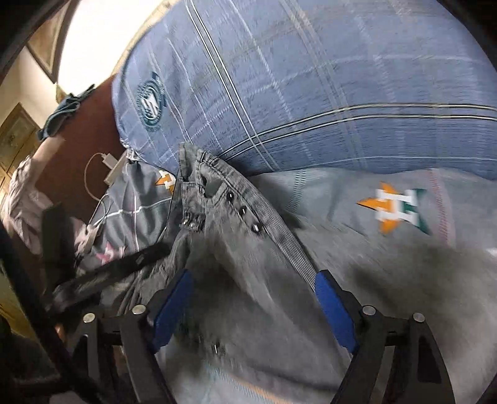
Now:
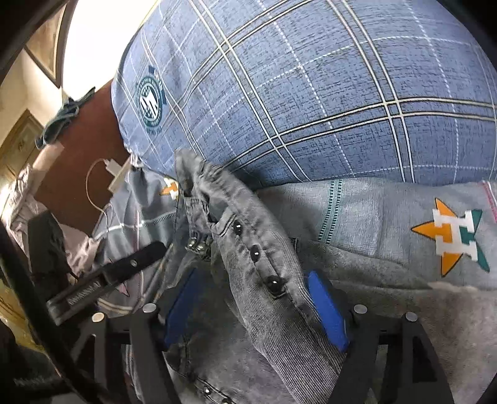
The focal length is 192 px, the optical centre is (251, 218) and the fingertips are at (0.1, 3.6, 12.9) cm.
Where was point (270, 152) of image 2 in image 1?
[250, 148]
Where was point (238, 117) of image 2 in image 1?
[226, 120]
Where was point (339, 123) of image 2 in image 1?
[302, 126]
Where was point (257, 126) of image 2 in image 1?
[240, 128]
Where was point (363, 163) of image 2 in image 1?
[321, 156]
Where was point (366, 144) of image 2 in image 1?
[323, 141]
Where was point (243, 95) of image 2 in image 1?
[230, 104]
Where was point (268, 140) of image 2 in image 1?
[249, 139]
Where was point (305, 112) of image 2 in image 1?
[277, 118]
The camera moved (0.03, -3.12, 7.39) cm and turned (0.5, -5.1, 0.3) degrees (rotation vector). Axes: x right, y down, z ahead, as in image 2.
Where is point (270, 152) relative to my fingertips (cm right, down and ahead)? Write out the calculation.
Same point in image 1: (250, 148)
Lens distortion: small
Without the rotation = (250, 148) rotated by (-0.5, 5.1, -0.3) degrees = (267, 150)
Shift in x = 267 − 270 = -3 px, too small to triangulate
Depth ≈ 26.4 cm
Right of the camera ≈ 2.7 cm
Down from the camera ≈ -9.4 cm
From the fingertips = (right, down, depth) − fingertips = (2.7, -9.4, 26.4) − (0.1, 3.6, 12.9) = (2.6, -13.0, 13.5) cm
Between the fingers? no
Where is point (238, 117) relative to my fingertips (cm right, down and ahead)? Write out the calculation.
Same point in image 1: (226, 120)
Lens distortion: too large to triangulate
Depth ≈ 24.6 cm
Right of the camera ≈ -1.9 cm
Down from the camera ≈ -14.4 cm
From the fingertips = (right, down, depth) − fingertips = (-1.9, -14.4, 24.6) − (0.1, 3.6, 12.9) = (-2.0, -18.0, 11.7) cm
Between the fingers? no
